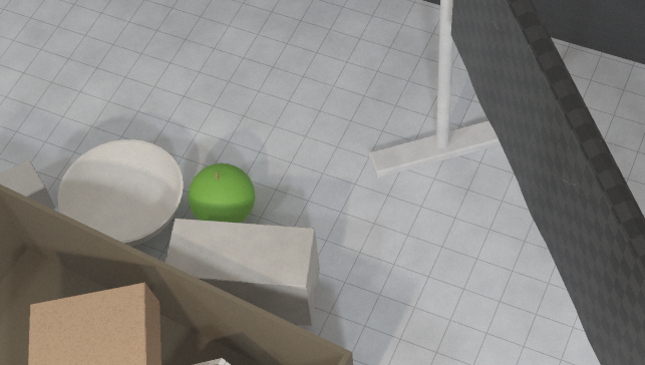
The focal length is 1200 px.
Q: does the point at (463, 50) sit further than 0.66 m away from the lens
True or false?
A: true
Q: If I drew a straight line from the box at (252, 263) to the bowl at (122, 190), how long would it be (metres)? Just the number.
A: 0.22
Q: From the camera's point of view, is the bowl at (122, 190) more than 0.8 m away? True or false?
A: true
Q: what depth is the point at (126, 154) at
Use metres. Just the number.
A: 1.31
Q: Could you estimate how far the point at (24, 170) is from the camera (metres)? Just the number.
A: 1.29
